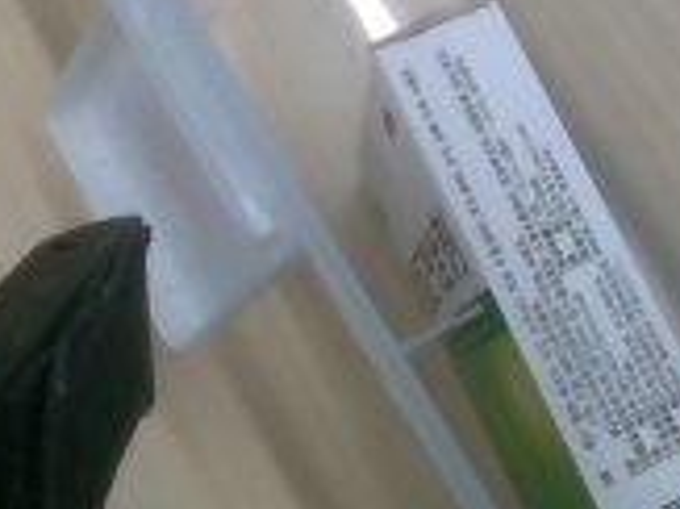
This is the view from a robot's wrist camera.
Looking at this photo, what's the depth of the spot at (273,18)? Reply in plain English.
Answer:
The camera sees the spot at (273,18) at a depth of 27.8cm.
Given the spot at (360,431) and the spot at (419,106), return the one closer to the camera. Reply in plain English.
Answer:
The nearer to the camera, of the spot at (360,431) and the spot at (419,106), is the spot at (419,106).
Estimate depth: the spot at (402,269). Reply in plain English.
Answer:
From the viewpoint of this photo, the spot at (402,269) is 26.3cm away.
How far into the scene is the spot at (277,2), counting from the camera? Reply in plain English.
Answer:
Seen from the camera, the spot at (277,2) lies at a depth of 27.9cm.
